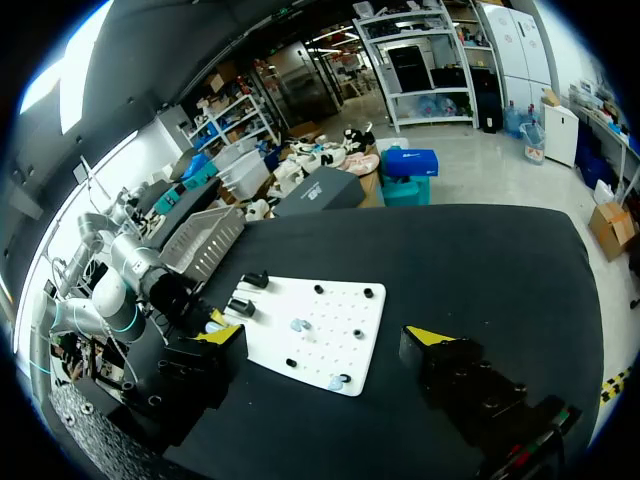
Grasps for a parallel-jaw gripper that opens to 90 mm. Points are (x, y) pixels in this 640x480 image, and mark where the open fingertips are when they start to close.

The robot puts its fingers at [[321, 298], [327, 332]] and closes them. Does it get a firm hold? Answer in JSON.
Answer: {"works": false, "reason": "misses"}

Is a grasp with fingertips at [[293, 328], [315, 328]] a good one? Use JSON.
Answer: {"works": true}

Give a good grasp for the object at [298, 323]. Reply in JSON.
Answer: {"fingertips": [[289, 327], [321, 332]]}

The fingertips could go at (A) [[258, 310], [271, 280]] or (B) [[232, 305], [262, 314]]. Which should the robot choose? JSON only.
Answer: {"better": "B", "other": "finger_hits_object"}

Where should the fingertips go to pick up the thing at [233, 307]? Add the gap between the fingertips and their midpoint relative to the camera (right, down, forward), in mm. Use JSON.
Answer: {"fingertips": [[239, 325], [252, 295]], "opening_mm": 61, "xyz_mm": [-142, 107, 351]}

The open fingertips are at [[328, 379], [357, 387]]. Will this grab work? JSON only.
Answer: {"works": true}

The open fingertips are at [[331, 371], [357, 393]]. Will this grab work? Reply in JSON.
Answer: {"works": true}

